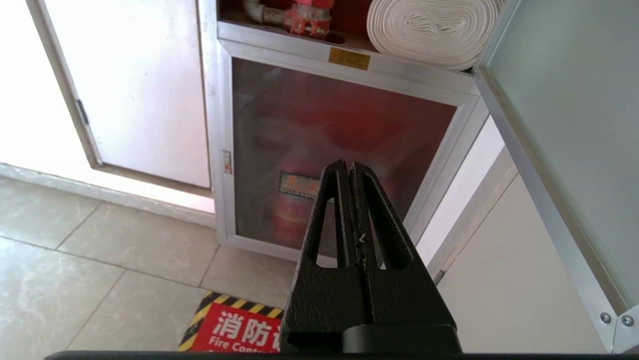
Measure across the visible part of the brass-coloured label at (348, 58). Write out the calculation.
Actual span: about 9.2 cm
Endpoints: (329, 54), (369, 63)
Span in the image = sqrt((369 - 329)^2 + (63 - 54)^2) = 41 px
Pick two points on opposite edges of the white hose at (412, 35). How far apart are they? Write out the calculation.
Actual span: about 25.8 cm
Endpoints: (368, 35), (490, 35)
Span in the image = 490 - 368 = 122 px
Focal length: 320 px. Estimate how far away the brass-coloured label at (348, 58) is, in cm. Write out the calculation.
Depth = focal length * actual span / span in the image = 320 * 9.2 / 41 = 71.8 cm
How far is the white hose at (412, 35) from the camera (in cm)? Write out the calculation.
Depth = focal length * actual span / span in the image = 320 * 25.8 / 122 = 67.7 cm
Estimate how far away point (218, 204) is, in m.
1.116
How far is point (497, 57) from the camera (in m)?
0.652
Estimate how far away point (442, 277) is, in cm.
86.8
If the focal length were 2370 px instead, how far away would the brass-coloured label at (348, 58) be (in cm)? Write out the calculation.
Depth = focal length * actual span / span in the image = 2370 * 9.2 / 41 = 531.8 cm
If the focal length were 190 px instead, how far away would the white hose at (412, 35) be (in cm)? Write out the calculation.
Depth = focal length * actual span / span in the image = 190 * 25.8 / 122 = 40.2 cm
